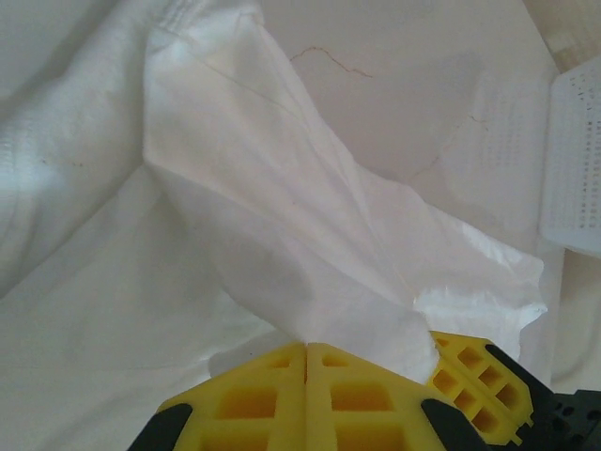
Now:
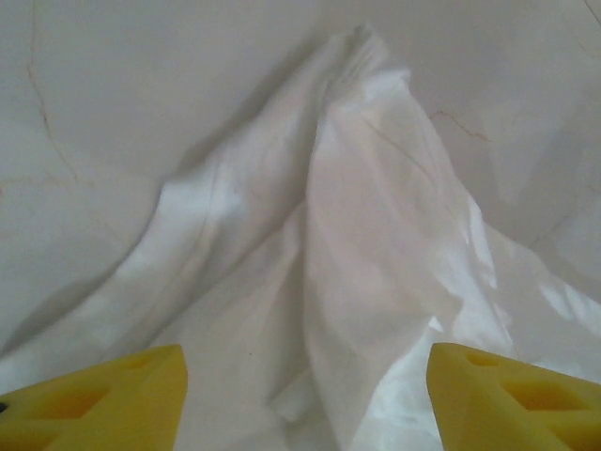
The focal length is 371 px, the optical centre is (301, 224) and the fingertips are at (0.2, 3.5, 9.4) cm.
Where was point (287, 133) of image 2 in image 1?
[110, 88]
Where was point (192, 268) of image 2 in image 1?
[8, 250]
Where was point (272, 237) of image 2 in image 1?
[105, 206]
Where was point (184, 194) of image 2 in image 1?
out of view
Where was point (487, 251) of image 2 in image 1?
[362, 193]
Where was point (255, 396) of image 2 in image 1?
[111, 362]
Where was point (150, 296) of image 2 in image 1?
out of view
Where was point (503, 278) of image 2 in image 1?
[381, 216]
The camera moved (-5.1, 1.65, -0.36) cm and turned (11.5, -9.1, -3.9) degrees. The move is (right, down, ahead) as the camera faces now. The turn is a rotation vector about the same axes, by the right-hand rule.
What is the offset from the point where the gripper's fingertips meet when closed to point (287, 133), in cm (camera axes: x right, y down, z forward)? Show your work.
Match in image 1: (110, 88)
Lens distortion: small
With the camera's turn undone = (110, 88) rotated by (-11.5, 9.1, 3.9) degrees = (193, 164)
Parallax in x = 193 - 287 = -94 px
Pixels from centre = 193 - 301 = -108 px
Depth = (focal length * move right - pixels from centre * move ahead) / parallax = (371 * (-5.1) - (-108) * (-0.36)) / (-94) = (-1892.1 - 38.88) / (-94) = -1930.98 / (-94) = 20.5 cm
Right of the camera = (x - centre x) * depth / focal length = (287 - 301) * 20.5 / 371 = -0.8 cm
Down from the camera = (y - centre y) * depth / focal length = (133 - 224) * 20.5 / 371 = -5.0 cm
Offset = (right, down, depth) - fingertips = (-0.8, -5.0, 20.5) - (0.2, 3.5, 9.4) = (-1.0, -8.5, 11.1) cm
Between the fingers? no
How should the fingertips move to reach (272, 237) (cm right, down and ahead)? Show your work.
Match in image 1: (105, 206)
Lens distortion: small
With the camera's turn undone = (105, 206) rotated by (-11.5, 9.1, 3.9) degrees = (173, 269)
Parallax in x = 173 - 272 = -99 px
Pixels from centre = 173 - 301 = -128 px
Depth = (focal length * move right - pixels from centre * move ahead) / parallax = (371 * (-5.1) - (-128) * (-0.36)) / (-99) = (-1892.1 - 46.08) / (-99) = -1938.18 / (-99) = 19.6 cm
Right of the camera = (x - centre x) * depth / focal length = (272 - 301) * 19.6 / 371 = -1.5 cm
Down from the camera = (y - centre y) * depth / focal length = (237 - 224) * 19.6 / 371 = 0.7 cm
Offset = (right, down, depth) - fingertips = (-1.5, 0.7, 19.6) - (0.2, 3.5, 9.4) = (-1.7, -2.8, 10.2) cm
Between the fingers? no
